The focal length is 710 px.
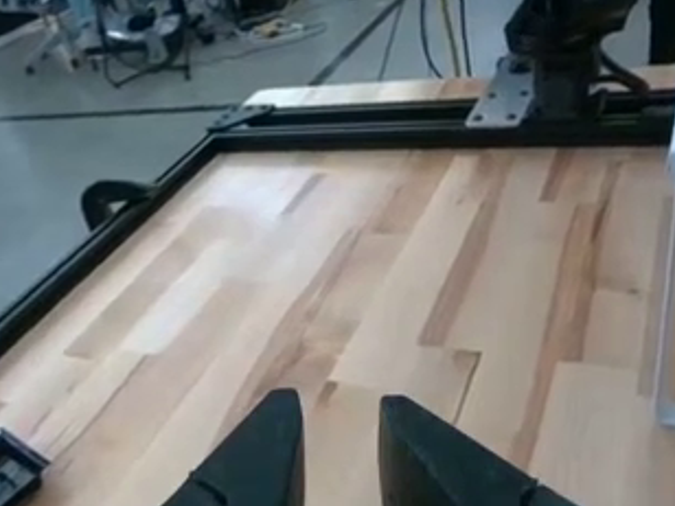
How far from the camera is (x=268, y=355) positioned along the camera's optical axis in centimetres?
47.8

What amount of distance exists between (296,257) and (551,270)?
196mm

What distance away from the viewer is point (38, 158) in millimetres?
3444

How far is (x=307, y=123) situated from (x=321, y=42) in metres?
3.39

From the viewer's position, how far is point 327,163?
718mm

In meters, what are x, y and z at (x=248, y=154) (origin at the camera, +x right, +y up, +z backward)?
(-0.098, 0.106, -0.774)

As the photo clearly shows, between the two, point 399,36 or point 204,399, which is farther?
point 399,36

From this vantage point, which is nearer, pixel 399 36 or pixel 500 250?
pixel 500 250

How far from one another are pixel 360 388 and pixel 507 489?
36.7 centimetres

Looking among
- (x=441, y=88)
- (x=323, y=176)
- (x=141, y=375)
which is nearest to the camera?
(x=141, y=375)

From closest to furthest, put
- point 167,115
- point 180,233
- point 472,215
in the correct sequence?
point 472,215, point 180,233, point 167,115

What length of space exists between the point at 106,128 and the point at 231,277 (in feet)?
10.83

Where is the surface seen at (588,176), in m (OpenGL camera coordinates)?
(0.202, 0.061, -0.598)

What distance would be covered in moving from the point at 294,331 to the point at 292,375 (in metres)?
0.05

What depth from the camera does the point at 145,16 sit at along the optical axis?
4215 mm

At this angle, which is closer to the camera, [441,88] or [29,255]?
[441,88]

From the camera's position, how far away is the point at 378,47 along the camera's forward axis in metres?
3.73

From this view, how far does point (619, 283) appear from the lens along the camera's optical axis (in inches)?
18.75

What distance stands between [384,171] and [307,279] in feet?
0.57

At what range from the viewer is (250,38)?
4378 millimetres

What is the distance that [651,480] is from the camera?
0.34m

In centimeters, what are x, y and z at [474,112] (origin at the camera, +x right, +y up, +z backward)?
(12.7, 13.1, -69.0)

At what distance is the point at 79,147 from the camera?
135.43 inches
